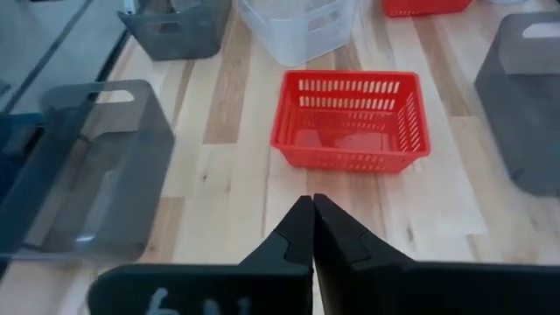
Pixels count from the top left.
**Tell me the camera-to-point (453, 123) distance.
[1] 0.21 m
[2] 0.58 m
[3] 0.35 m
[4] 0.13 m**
3

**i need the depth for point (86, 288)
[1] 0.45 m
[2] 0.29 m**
2

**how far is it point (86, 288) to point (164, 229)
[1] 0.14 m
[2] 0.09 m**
2

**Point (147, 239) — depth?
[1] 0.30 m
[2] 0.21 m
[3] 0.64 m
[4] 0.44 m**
1

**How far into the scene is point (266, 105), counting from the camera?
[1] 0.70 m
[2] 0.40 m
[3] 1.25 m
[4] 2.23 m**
2

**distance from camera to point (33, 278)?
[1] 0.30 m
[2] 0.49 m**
1

